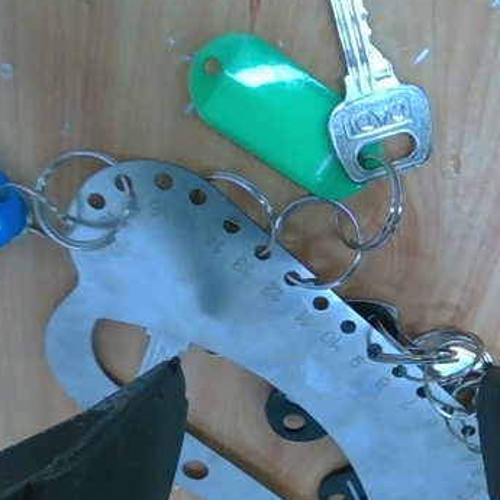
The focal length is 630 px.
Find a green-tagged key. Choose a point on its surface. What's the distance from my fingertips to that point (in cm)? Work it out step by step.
Where the fingertips would meet: pixel (331, 375), depth ≈ 14.9 cm
Green-tagged key: pixel (264, 103), depth ≈ 13.9 cm
Ahead = object depth - fingertip depth = 13.9 - 14.9 = -1.0 cm
Right of the fingertips ≈ -1.5 cm
Down from the fingertips ≈ -6.2 cm
Distance = √(ahead² + right² + down²) = √((-1.0)² + (-1.5)² + (-6.2)²) = 6.5 cm
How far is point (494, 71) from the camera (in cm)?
14.7
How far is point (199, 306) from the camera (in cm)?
16.3
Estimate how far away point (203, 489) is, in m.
0.198
